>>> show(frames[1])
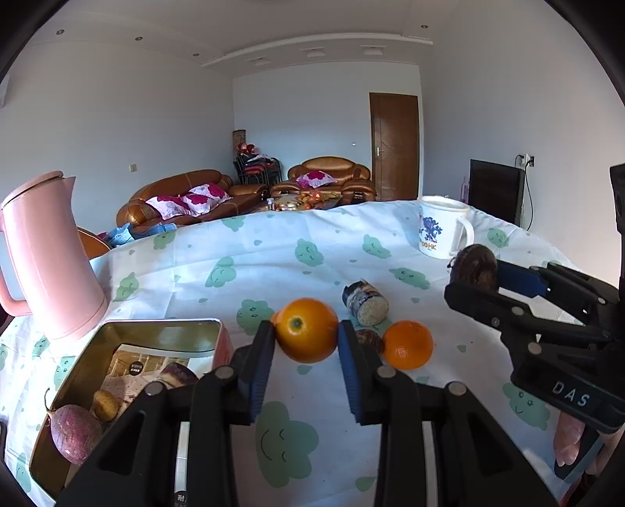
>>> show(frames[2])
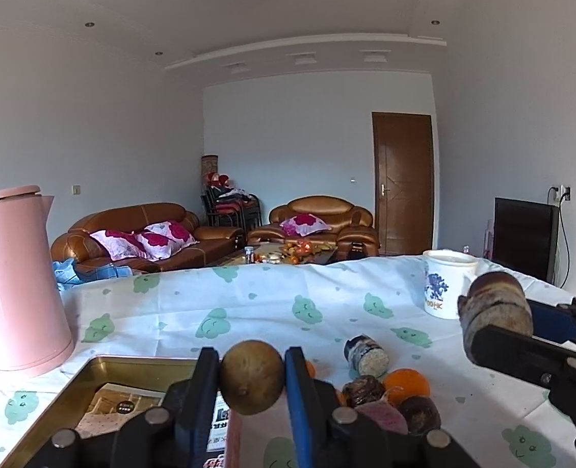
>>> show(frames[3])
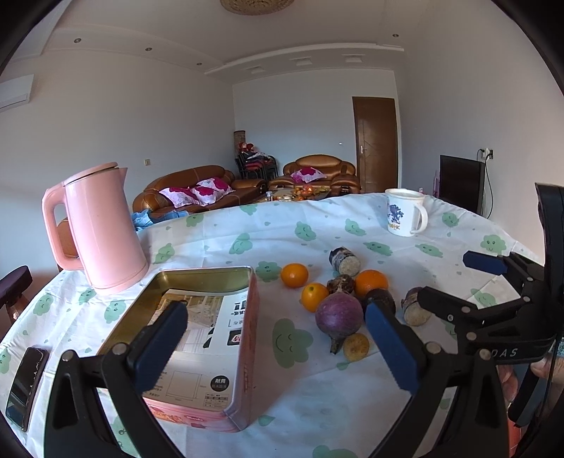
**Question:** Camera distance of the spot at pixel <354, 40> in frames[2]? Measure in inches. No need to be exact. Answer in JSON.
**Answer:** {"value_in": 127}

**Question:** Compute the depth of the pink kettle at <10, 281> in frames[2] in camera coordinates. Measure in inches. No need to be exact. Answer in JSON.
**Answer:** {"value_in": 10}

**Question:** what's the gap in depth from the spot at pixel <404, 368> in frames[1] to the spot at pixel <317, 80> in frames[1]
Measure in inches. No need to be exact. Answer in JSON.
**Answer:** {"value_in": 123}

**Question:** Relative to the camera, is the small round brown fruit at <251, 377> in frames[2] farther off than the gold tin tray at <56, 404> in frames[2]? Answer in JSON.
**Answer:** {"value": false}

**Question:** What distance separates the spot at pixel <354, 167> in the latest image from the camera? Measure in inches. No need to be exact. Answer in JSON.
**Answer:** {"value_in": 142}

